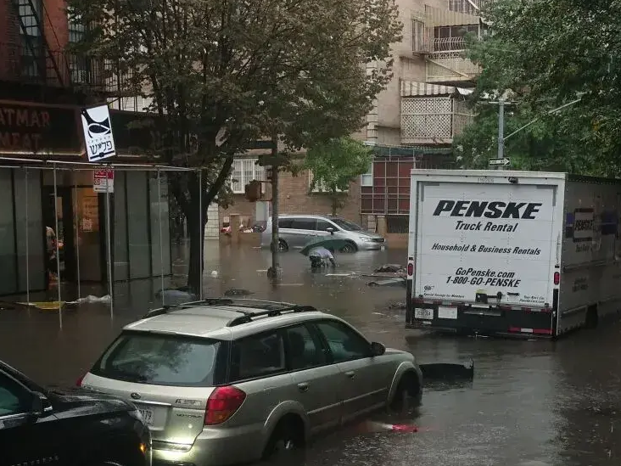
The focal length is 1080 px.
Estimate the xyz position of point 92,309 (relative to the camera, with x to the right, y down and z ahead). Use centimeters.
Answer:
(-449, 158, 2251)

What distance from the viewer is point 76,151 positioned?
951 inches

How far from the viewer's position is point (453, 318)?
1791 centimetres

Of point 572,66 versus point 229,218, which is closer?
point 572,66

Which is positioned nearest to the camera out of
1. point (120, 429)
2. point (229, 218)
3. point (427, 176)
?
point (120, 429)

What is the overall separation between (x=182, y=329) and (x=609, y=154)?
15256mm

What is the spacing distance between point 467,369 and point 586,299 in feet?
18.1

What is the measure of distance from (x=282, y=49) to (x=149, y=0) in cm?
284

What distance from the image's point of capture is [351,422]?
432 inches

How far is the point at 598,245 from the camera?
19.0m

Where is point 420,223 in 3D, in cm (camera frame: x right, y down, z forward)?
(181, -15, 1784)

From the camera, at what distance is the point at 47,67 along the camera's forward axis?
83.5ft

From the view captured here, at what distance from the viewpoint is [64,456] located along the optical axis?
732 cm

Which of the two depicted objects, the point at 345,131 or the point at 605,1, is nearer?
the point at 605,1

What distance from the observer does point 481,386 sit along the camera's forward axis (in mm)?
13801

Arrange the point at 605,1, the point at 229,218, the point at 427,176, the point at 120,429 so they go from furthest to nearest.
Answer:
the point at 229,218 > the point at 605,1 > the point at 427,176 > the point at 120,429

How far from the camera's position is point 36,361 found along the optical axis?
1566cm

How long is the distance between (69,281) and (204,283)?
4.44 meters

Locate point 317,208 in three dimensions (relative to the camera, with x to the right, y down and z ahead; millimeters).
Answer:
(368, -1222, 54240)

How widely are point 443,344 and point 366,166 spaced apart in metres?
31.7

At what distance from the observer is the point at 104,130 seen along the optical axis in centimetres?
2125

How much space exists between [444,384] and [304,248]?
27708mm

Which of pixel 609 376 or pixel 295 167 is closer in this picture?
pixel 609 376
